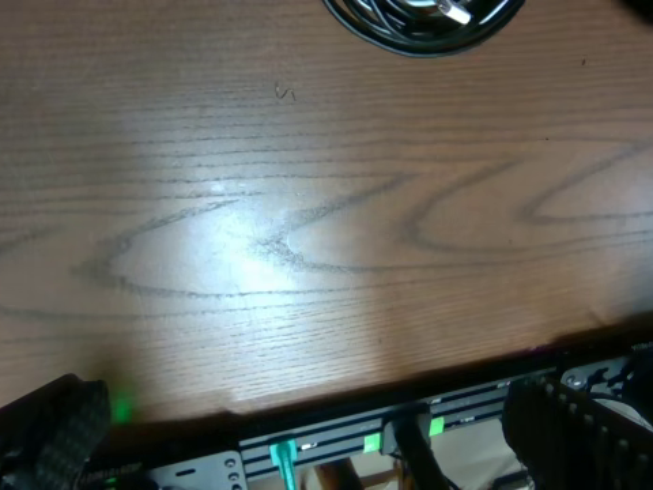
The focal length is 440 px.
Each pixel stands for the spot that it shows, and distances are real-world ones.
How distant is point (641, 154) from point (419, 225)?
181mm

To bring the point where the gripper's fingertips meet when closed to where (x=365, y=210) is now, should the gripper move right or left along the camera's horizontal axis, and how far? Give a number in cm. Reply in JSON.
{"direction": "right", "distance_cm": 3.0}

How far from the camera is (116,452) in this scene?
34.7cm

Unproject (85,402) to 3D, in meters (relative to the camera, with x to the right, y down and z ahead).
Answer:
(-0.046, 0.030, 0.082)

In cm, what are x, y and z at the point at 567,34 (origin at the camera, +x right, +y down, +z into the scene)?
(14.7, -12.8, 27.3)

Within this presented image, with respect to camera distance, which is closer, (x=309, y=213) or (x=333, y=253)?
(x=309, y=213)

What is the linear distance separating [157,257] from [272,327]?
0.101 m

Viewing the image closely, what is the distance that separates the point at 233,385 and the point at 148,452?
87 mm

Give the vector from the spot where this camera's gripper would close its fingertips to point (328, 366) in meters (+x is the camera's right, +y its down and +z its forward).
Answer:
(0.006, 0.067, 0.271)

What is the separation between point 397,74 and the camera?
0.257 meters

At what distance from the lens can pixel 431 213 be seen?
0.314 meters

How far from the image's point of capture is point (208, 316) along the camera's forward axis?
1.008ft

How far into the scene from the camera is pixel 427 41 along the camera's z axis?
9.61 inches

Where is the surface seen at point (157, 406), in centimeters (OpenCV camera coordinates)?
(-13.2, 12.6, 33.8)

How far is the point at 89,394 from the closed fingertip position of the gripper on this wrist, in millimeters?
44

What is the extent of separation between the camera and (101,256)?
263mm

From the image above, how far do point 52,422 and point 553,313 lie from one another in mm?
424

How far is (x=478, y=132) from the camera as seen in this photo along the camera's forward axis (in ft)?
0.956

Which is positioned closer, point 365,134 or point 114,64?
point 114,64

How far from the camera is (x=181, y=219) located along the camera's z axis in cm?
26.5

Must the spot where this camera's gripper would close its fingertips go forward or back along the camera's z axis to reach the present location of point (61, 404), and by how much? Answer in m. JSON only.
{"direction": "back", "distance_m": 0.019}

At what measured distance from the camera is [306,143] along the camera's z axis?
263mm

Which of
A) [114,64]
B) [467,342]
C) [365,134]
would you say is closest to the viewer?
[114,64]

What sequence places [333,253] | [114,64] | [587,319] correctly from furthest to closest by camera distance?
[587,319]
[333,253]
[114,64]

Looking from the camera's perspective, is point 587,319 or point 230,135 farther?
point 587,319

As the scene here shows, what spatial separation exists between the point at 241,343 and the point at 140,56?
0.670 feet

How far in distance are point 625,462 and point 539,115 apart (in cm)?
27.7
